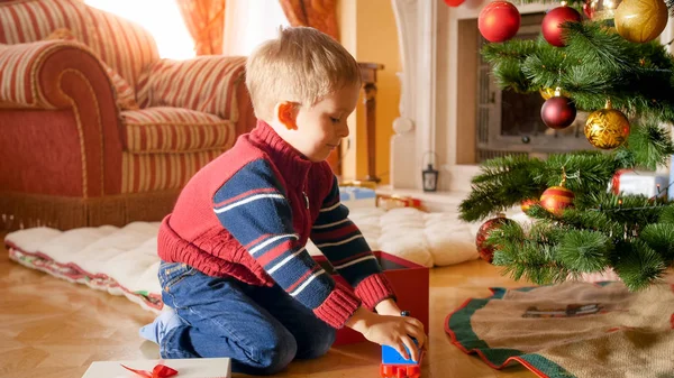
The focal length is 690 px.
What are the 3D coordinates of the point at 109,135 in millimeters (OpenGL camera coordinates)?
(-826, 196, -2508)

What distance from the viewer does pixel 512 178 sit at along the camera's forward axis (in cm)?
152

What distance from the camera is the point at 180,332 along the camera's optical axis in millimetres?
1298

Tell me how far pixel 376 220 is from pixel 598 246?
1.46 meters

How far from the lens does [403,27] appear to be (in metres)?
3.41

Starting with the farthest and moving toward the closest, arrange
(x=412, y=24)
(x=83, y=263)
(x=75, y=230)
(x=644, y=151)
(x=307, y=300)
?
(x=412, y=24), (x=75, y=230), (x=83, y=263), (x=644, y=151), (x=307, y=300)

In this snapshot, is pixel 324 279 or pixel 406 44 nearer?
pixel 324 279

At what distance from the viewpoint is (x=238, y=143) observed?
4.17 feet

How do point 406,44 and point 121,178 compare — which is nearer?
point 121,178

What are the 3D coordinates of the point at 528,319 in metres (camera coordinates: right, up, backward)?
(0.42, -0.28, -1.50)

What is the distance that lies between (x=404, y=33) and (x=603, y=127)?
7.40 ft

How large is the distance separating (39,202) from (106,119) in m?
0.43

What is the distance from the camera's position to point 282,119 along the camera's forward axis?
119cm

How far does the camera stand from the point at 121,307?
1.68m

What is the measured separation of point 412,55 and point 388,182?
0.92 metres

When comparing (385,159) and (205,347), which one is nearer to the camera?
(205,347)

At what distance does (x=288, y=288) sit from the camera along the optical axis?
1.12 m

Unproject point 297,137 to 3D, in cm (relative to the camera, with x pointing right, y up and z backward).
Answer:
(-7, 9, -121)

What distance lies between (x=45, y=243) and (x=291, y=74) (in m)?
1.32

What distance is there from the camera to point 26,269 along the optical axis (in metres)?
2.08

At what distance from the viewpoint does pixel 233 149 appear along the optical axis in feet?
4.13

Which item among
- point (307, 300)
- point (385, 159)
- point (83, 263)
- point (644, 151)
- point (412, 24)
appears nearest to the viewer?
point (307, 300)

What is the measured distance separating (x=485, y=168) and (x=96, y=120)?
4.91 ft
